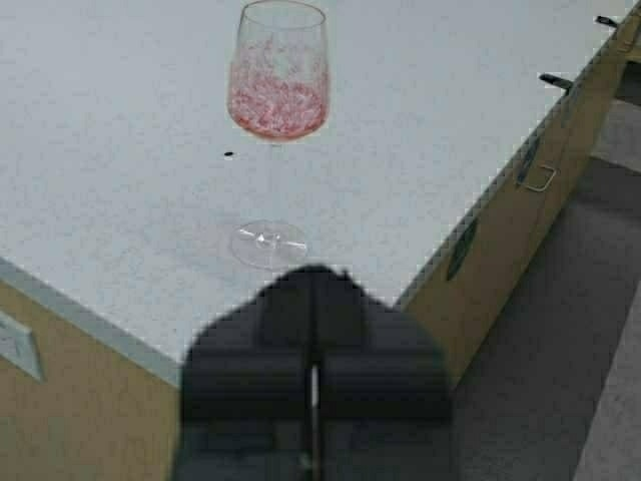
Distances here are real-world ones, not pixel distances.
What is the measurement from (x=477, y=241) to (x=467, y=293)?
0.441 feet

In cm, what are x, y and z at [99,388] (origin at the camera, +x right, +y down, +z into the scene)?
(-21.3, 12.4, 63.8)

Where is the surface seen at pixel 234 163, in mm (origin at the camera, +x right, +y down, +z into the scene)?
(-93, -101, 710)

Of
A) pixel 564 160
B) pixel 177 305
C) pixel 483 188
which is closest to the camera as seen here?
pixel 177 305

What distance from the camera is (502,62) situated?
1.001 m

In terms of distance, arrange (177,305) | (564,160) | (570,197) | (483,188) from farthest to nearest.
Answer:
(570,197) > (564,160) > (483,188) > (177,305)

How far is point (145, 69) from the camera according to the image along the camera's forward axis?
0.880 meters

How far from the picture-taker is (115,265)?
565mm

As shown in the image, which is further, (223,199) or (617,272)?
(617,272)

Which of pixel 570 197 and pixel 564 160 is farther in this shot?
pixel 570 197

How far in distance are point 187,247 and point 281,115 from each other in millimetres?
161

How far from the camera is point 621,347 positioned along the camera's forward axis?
175.0cm

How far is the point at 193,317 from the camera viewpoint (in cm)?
52.3

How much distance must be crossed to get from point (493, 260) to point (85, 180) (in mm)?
739

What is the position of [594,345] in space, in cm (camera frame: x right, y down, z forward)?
(71.6, 22.8, 175.1)

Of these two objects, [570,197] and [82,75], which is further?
[570,197]

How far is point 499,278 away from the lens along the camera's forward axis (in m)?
1.355

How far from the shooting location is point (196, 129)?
0.763m

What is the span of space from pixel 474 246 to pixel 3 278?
611mm

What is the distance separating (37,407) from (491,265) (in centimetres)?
76.7

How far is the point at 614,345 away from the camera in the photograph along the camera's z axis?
1755 millimetres

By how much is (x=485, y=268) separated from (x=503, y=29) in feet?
1.320

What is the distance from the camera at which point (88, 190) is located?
64.9 centimetres
